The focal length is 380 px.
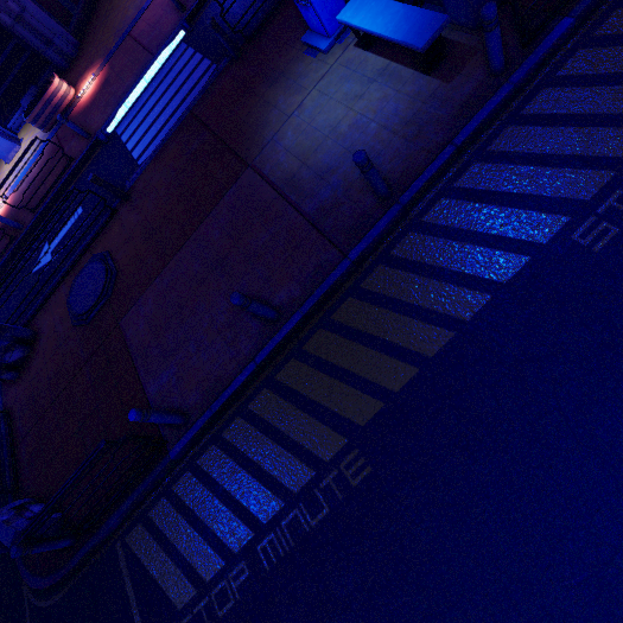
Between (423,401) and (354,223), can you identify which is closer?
(423,401)

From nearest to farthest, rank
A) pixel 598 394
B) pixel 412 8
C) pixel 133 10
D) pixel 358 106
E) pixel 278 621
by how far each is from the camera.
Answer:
1. pixel 598 394
2. pixel 278 621
3. pixel 412 8
4. pixel 358 106
5. pixel 133 10

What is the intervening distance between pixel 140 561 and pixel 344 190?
7824 mm

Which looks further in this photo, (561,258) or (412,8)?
(412,8)

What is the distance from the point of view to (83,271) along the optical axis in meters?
11.2

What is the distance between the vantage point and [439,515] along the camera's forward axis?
476 cm

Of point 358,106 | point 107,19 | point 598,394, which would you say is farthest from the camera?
point 107,19

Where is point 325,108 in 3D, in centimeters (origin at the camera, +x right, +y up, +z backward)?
(32, 426, -796)

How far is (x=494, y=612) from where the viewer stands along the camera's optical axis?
13.7ft

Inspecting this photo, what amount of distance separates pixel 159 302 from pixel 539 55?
864 cm

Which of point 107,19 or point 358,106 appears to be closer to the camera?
point 358,106

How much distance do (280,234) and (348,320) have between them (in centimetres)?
240

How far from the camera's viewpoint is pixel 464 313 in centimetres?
534

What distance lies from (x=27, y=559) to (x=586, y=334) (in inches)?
459

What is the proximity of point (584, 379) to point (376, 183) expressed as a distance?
13.1 feet

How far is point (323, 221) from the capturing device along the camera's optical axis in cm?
705

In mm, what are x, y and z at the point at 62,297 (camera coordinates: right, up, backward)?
(-7287, 416, -11633)

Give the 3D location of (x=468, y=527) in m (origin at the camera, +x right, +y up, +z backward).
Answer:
(1.93, -2.65, -4.55)

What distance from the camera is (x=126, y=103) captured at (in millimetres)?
13653

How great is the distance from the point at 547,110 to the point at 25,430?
13.6m

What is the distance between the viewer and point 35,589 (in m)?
8.58

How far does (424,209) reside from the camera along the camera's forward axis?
20.3 ft

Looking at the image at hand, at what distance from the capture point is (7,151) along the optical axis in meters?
18.2
